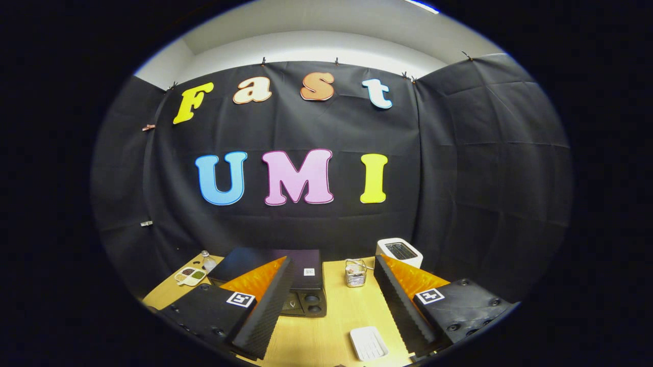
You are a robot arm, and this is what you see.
The distance between the lens and the surface at (438, 256) is 82 centimeters.
From the viewpoint of this photo, the dark toaster oven near (301, 285) is 33 centimeters away.
Between the surface at (334, 175) and the dark toaster oven near (301, 285), the distance is 64 centimeters.
As the crow flies, the surface at (362, 269) to the surface at (197, 242) is 95 centimeters.
From the surface at (438, 256) to the surface at (413, 178) it is 60 centimeters.
The distance from the camera to the surface at (345, 286) is 54 centimeters.
